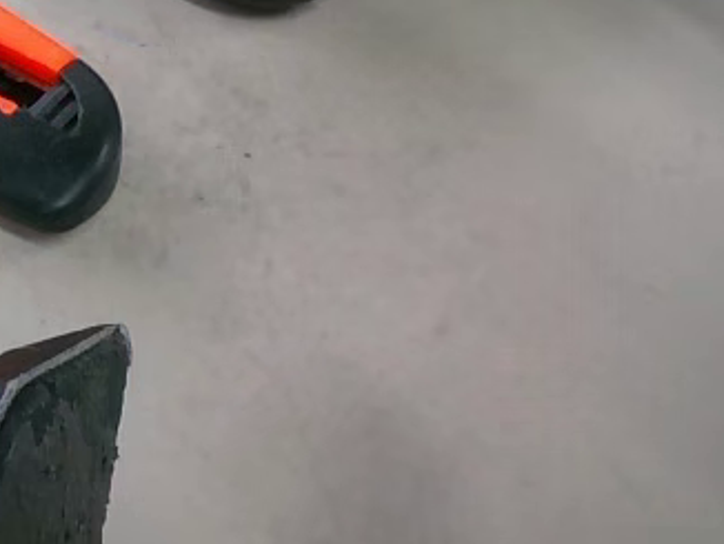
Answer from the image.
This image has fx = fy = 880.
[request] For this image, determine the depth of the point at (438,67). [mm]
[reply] Estimated at 218 millimetres.
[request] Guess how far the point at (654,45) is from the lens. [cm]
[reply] Around 25.5 centimetres.
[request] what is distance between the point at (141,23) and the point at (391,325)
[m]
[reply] About 0.086 metres apart.
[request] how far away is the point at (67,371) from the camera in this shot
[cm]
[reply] Maybe 8.1 centimetres.
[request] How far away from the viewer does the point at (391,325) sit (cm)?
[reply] 17.0 centimetres or so.
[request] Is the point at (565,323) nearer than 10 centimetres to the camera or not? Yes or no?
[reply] no
